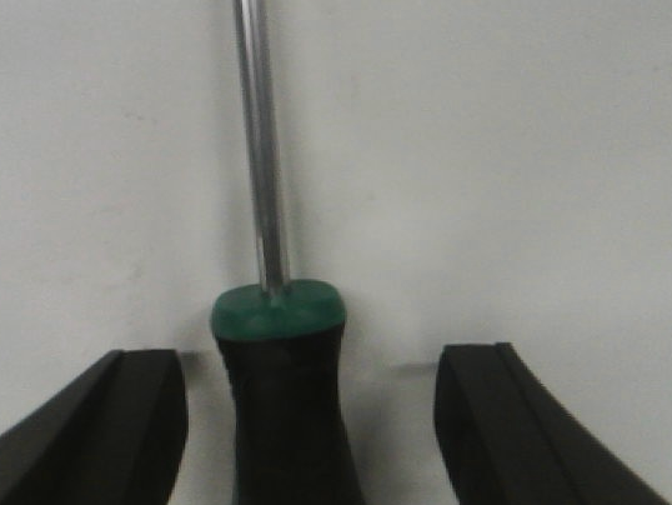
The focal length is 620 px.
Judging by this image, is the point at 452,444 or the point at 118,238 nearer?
the point at 452,444

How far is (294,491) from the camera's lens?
0.107m

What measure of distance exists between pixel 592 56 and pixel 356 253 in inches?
2.50

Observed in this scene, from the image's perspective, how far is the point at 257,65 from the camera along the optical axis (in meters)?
0.115

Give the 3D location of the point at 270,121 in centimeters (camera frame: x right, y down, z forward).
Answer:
(-1.2, -2.5, 11.7)

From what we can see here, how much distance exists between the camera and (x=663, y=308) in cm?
14.1

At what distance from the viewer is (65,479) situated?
0.080 meters

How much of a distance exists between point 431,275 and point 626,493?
0.068 metres

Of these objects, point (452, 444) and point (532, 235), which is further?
point (532, 235)

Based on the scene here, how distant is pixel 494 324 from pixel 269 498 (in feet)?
0.203

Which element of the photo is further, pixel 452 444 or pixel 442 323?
pixel 442 323

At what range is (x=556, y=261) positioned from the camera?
13.7cm

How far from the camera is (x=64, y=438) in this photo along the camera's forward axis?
0.081 metres

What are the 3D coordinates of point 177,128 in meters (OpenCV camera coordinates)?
(-0.033, -0.026, 0.125)

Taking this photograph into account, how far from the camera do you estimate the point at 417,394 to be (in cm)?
14.1

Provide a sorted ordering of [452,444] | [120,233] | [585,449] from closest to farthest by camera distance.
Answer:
[585,449]
[452,444]
[120,233]

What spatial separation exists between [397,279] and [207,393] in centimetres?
4.8

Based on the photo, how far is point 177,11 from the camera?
0.121 m

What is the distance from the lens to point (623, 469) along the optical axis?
0.255 ft

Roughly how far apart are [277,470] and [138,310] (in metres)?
0.048

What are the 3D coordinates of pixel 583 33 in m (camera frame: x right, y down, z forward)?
(0.051, -0.045, 0.129)

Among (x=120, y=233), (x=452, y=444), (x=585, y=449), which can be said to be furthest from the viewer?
(x=120, y=233)

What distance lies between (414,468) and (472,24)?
0.098 metres
